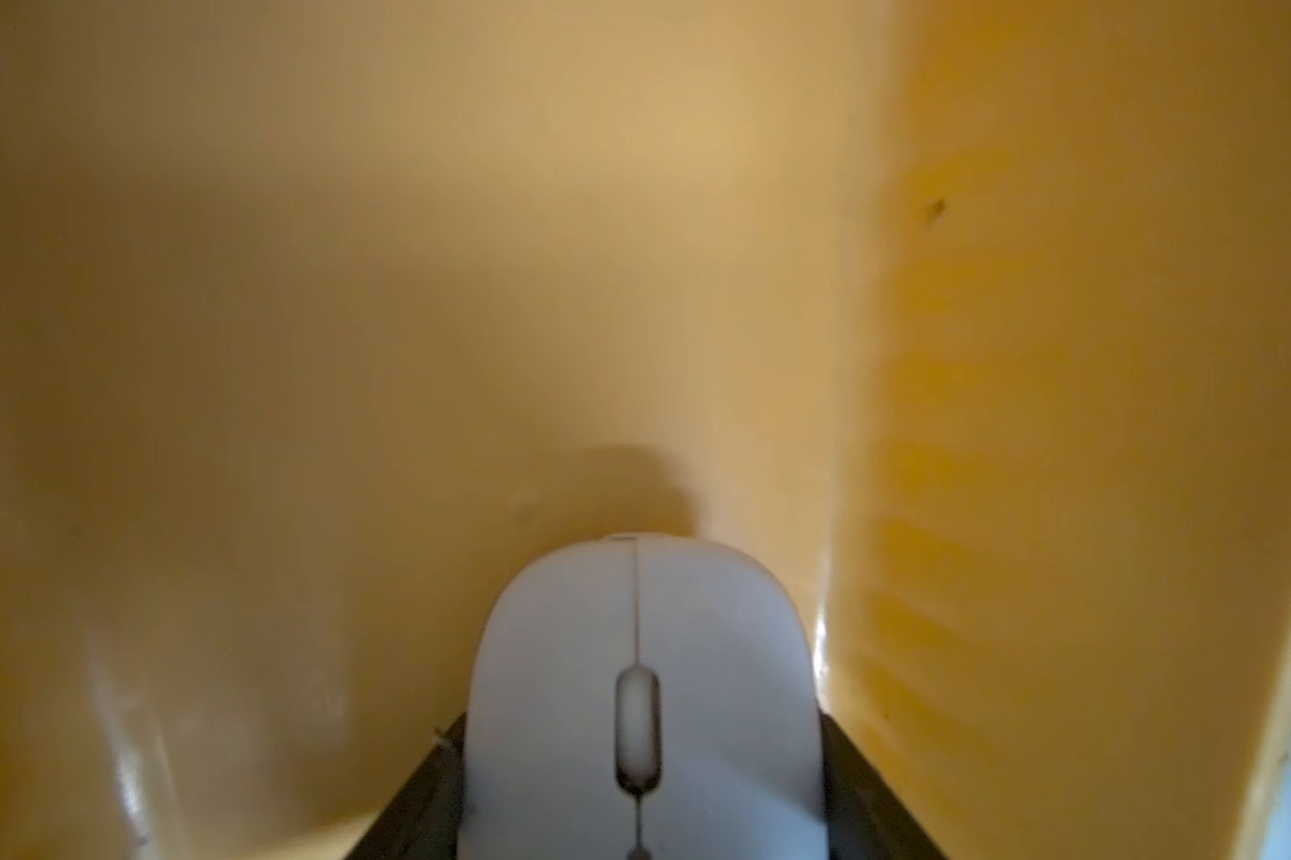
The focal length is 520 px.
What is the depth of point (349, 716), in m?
0.093
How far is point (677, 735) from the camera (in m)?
0.073
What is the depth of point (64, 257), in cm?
7.0
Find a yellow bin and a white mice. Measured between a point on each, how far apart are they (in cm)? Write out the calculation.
Yellow bin: at (567, 183), depth ≈ 8.5 cm
White mice: at (643, 804), depth ≈ 7.1 cm
Gap in the image plane ≈ 8.8 cm
Depth gap = 8.5 − 7.1 = 1.4 cm
Straight-line distance = √(gap in the image plane² + depth gap²) = √(8.8² + 1.4²) = 8.9 cm
